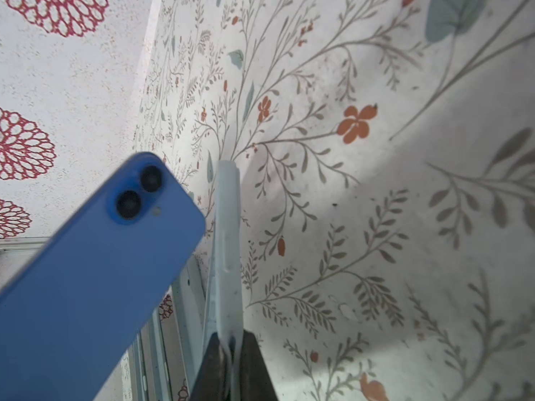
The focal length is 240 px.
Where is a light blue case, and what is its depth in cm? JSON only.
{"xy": [22, 371], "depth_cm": 10.5}
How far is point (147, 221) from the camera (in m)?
0.137
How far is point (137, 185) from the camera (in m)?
0.130
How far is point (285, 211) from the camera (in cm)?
15.7
